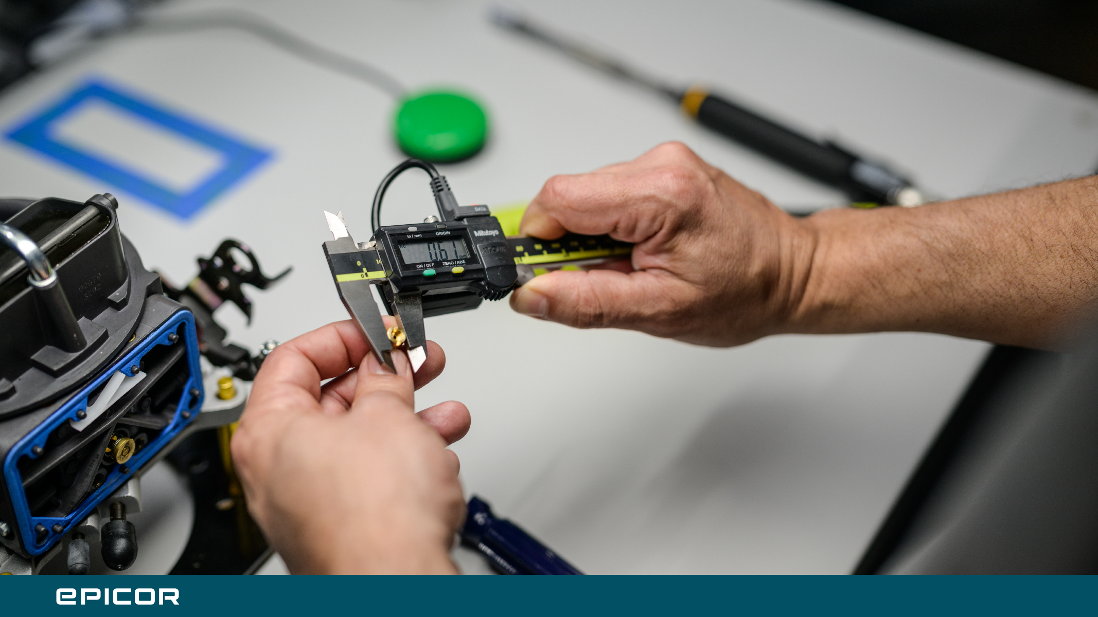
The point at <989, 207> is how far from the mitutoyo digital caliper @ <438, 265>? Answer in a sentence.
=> distance from the mitutoyo digital caliper @ <438, 265> to the point at <989, 207> is roughly 12.6 inches
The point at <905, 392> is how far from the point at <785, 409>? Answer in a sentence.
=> distance from the point at <785, 409> to the point at <905, 392> is roughly 3.2 inches
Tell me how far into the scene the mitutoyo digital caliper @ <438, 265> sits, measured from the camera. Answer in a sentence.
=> The mitutoyo digital caliper @ <438, 265> is at a depth of 18.2 inches.
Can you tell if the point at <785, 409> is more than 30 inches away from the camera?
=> No.
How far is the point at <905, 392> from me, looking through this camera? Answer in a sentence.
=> As far as I can tell, the point at <905, 392> is 24.8 inches from the camera.
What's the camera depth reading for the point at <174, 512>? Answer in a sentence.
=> The camera sees the point at <174, 512> at a depth of 20.5 inches.
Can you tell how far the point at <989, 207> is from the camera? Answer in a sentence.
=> Along the camera's viewing axis, the point at <989, 207> is 22.3 inches out.
